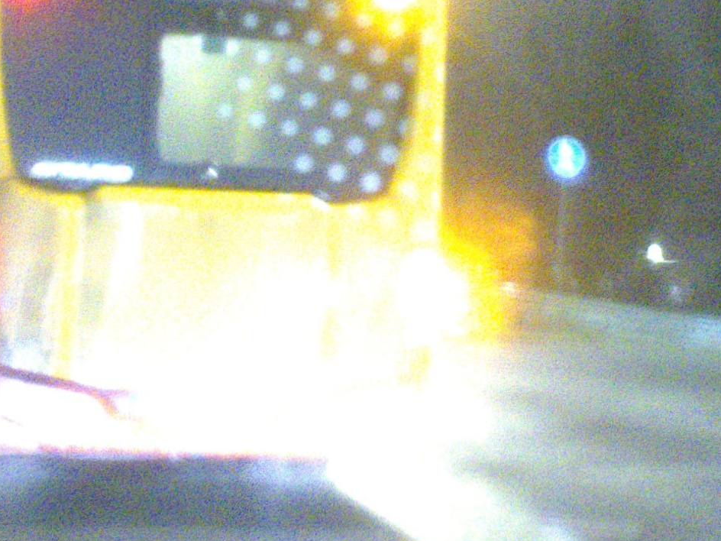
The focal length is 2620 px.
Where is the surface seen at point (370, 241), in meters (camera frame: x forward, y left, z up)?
(13.09, -0.05, 0.15)

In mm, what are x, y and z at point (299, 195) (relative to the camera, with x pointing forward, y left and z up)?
(13056, 306, 371)

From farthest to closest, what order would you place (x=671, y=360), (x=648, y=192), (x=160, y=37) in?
1. (x=648, y=192)
2. (x=671, y=360)
3. (x=160, y=37)

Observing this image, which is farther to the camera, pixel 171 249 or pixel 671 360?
pixel 671 360

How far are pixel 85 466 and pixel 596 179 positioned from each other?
2920cm

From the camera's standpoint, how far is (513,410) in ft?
43.5

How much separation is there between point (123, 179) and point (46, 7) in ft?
2.99

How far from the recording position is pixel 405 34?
13.1 m

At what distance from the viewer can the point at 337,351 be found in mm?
13081

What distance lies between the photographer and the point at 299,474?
1303 centimetres

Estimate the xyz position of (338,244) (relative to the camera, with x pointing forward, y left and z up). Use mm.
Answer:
(13068, 109, 129)

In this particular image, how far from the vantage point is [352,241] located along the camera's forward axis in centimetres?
1304

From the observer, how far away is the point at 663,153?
41490mm

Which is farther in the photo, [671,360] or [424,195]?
[671,360]

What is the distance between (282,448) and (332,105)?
67.2 inches

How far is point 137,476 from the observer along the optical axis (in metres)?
12.9

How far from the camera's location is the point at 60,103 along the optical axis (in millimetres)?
12835

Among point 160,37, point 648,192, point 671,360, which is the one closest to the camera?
point 160,37

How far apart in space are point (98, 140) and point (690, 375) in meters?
15.5

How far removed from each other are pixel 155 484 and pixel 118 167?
1.56 m

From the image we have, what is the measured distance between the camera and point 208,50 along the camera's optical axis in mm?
12931

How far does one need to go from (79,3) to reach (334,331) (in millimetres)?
2031
